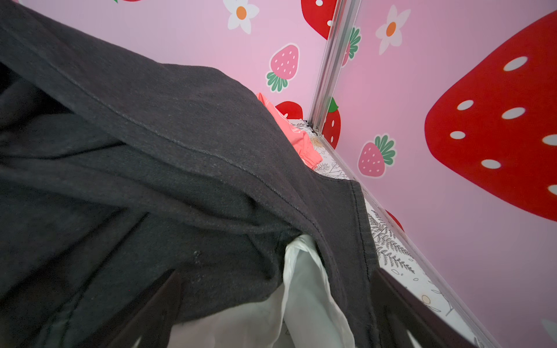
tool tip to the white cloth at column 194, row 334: 2 inches
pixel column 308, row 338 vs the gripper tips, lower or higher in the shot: lower
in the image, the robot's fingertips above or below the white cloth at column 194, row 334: above
